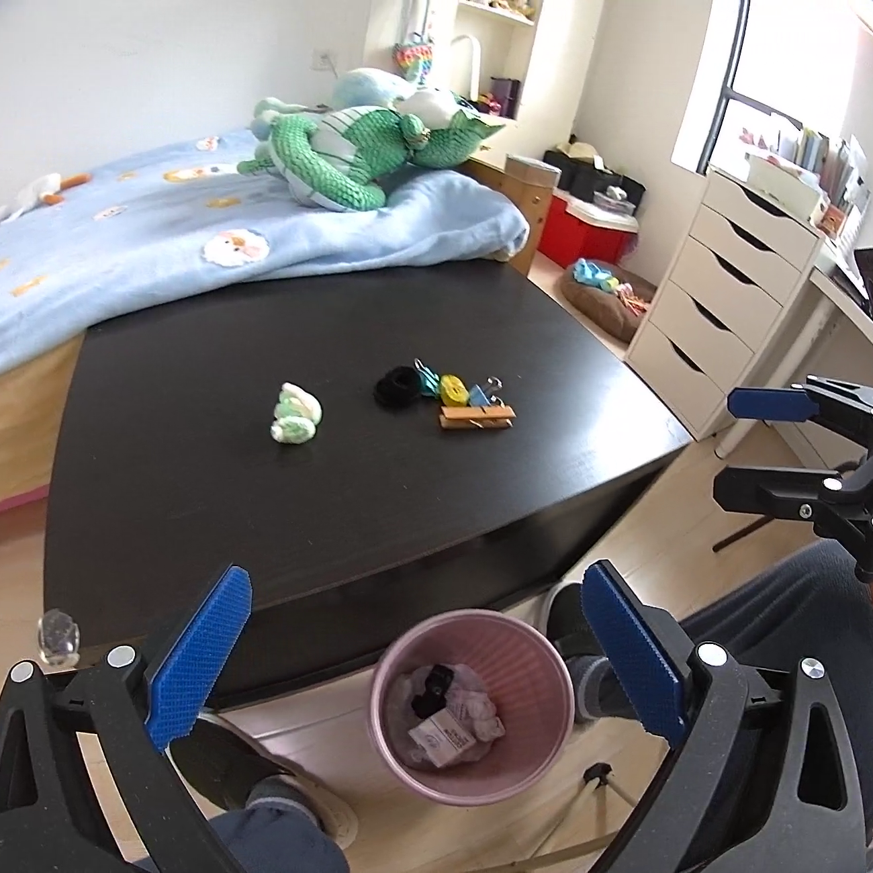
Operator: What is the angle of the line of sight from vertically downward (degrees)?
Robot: 43
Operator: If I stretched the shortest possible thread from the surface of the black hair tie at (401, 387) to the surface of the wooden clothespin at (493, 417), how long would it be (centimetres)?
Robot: 2.5
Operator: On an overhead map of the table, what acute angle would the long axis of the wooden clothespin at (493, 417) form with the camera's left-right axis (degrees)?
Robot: 11
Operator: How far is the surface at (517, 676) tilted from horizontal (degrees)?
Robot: 85
